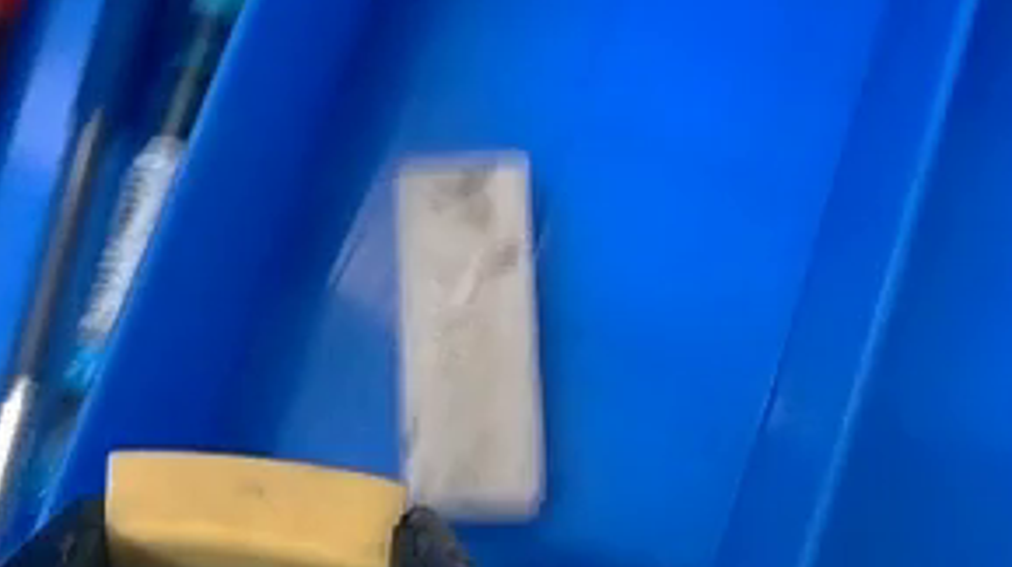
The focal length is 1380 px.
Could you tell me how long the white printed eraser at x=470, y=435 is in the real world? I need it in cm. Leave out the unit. 5.5
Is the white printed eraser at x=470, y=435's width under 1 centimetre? nope
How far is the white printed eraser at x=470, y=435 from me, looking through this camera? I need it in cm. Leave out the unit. 20.3
